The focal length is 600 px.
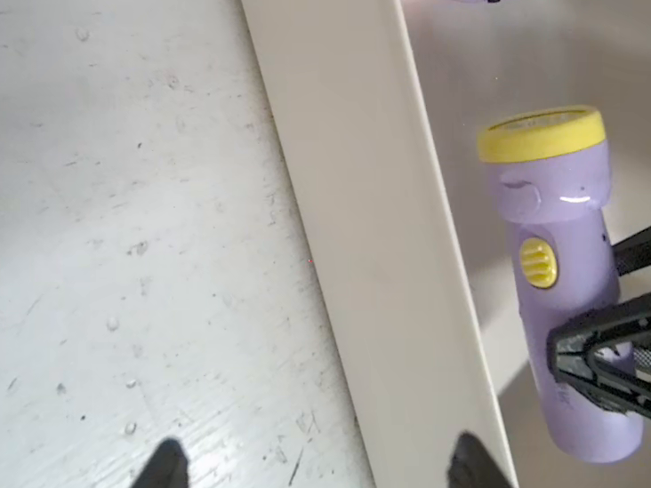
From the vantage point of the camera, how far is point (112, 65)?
0.176m

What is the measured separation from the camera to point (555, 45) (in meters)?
0.354

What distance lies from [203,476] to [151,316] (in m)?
0.052

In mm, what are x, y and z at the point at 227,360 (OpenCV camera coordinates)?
(-33, 34, 209)

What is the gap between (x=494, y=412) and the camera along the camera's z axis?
180mm

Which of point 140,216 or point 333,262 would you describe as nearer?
point 140,216

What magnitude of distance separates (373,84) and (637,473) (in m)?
0.220

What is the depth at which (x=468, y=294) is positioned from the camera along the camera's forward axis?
17.1 cm

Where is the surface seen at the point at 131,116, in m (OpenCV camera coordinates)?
(-0.060, -0.038, 0.181)

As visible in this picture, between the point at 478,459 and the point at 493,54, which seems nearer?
the point at 478,459

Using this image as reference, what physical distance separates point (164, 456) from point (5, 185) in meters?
0.098

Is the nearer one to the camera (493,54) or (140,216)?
(140,216)

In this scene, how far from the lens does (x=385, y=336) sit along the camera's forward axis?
209mm

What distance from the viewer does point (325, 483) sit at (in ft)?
0.790

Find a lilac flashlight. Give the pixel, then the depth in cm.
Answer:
(548, 190), 20.9 cm

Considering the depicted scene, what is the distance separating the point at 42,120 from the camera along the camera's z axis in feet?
0.537

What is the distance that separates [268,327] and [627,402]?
0.126m

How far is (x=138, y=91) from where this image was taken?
0.182 meters
